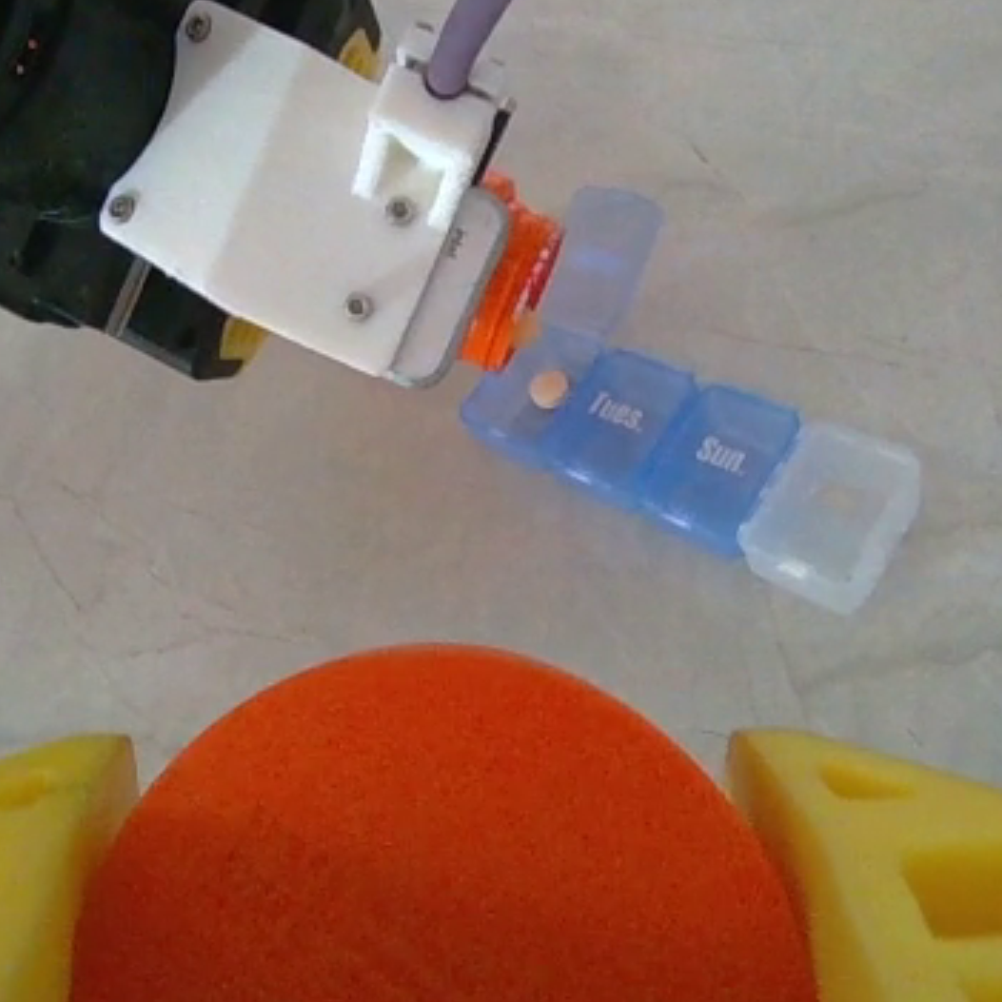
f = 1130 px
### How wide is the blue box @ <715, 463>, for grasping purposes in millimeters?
27mm.

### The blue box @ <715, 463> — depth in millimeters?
275mm.

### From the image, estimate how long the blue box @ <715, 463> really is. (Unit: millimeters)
38mm.

